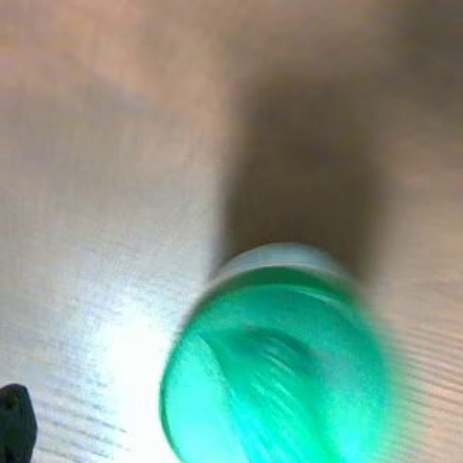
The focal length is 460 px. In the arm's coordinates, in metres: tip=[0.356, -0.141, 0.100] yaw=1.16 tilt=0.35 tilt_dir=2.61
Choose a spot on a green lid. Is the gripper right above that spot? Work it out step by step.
Green lid: at (279, 380)
Going straight down, the gripper lands at: (266, 379)
Gap right in the image ≈ 0.004 m
Gap up in the image ≈ -0.001 m
Image right, in the arm's axes = (cos(yaw), sin(yaw)) = (cos(1.16), sin(1.16)) = (0.399, 0.917)
Image up, in the arm's axes = (-sin(yaw), cos(yaw)) = (-0.917, 0.399)
Move = gap right · image right + gap up · image up = 0.004 · (0.399, 0.917) + (-0.001) · (-0.917, 0.399) = (0.003, 0.003) m
New position = tip + move = (0.356, -0.141) + (0.003, 0.003) = (0.359, -0.138) m
Length of the move = √(0.003² + 0.003²) = 0.004 m
Lined up (within 0.02 m)? 0.004 < 0.02, so yes
